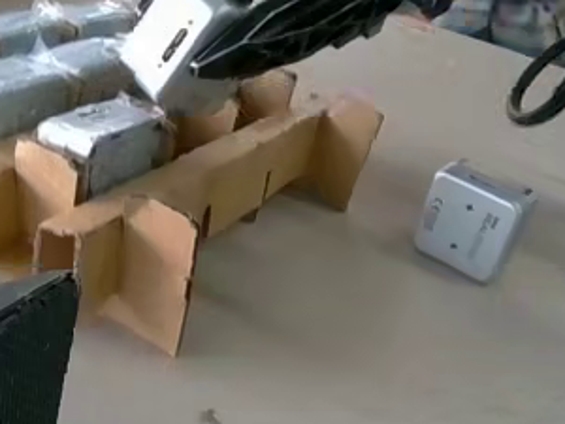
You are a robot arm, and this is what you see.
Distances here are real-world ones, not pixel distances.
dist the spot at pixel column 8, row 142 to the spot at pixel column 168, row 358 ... 9.5cm
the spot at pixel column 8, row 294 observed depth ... 8.3cm
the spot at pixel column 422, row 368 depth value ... 25.8cm
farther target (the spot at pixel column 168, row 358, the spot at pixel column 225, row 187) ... The spot at pixel column 225, row 187
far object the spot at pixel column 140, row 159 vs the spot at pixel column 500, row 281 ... The spot at pixel column 500, row 281
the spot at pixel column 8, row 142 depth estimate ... 25.5cm
